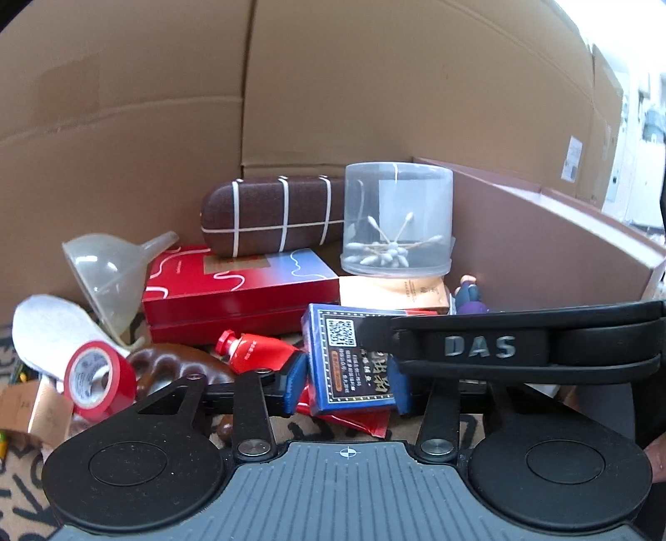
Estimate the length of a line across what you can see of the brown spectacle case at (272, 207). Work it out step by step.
Real size ≈ 6.3 cm
Endpoints: (270, 176), (276, 253)
Apparent size = √((276 - 270)² + (253 - 176)²) = 77 px
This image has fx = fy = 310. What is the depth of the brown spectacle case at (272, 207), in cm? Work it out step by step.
Depth = focal length × real size / apparent size = 310 × 6.3 / 77 = 25.4 cm
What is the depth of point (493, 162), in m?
0.374
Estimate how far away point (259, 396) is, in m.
0.087
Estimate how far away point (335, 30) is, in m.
0.214
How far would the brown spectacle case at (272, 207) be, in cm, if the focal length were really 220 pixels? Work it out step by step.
Depth = focal length × real size / apparent size = 220 × 6.3 / 77 = 18.0 cm
